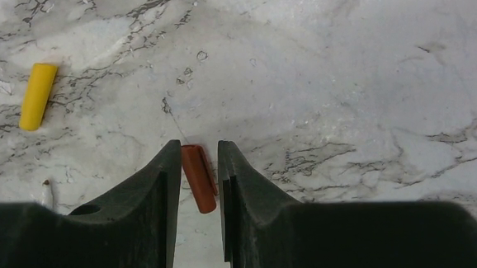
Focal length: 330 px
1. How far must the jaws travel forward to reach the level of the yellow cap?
0.051m
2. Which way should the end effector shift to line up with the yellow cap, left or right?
Left
